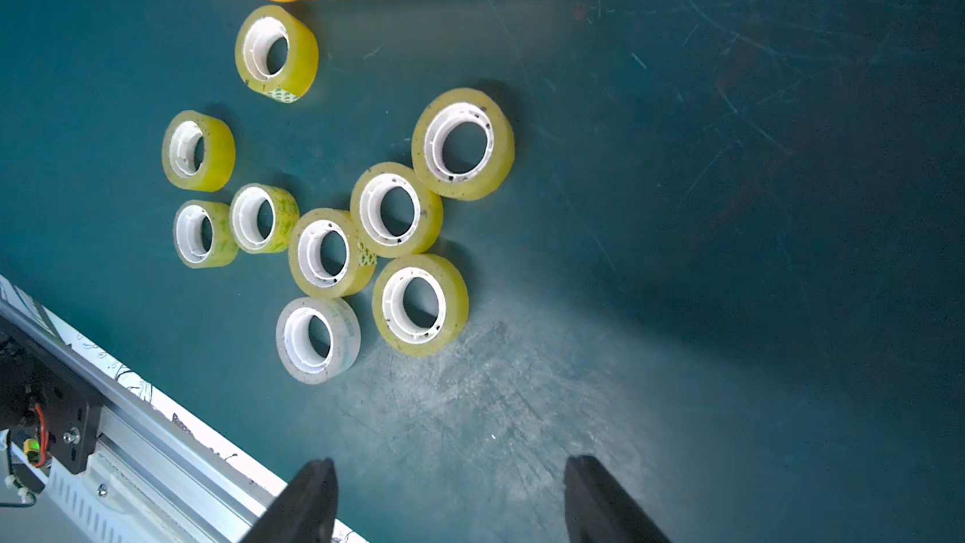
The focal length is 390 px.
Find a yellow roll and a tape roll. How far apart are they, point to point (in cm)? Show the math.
Yellow roll: at (323, 285), depth ≈ 21.9 cm
Tape roll: at (270, 26), depth ≈ 23.4 cm
Offset across the image ≈ 15.0 cm
Depth offset = 23.4 − 21.9 = 1.5 cm
Distance = √(offset across the image² + depth offset²) = √(15.0² + 1.5²) = 15.1 cm
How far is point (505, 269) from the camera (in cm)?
19.6
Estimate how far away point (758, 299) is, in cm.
15.7
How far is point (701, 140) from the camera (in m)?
0.164
